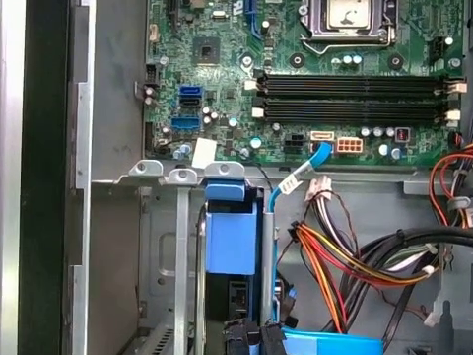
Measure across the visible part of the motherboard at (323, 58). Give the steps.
Physical size ≈ 24.7 cm
Endpoints: (148, 58), (462, 58)
Size in pixels = 462 − 148 = 314 px
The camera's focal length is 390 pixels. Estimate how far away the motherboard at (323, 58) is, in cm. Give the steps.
Distance from the camera = focal length × physical size / size in pixels = 390 × 24.7 / 314 = 30.7 cm
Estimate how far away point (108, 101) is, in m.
0.252
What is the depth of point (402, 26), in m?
0.302
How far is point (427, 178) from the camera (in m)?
0.305
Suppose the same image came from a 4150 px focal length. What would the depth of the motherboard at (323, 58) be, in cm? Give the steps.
Distance from the camera = focal length × physical size / size in pixels = 4150 × 24.7 / 314 = 326.4 cm
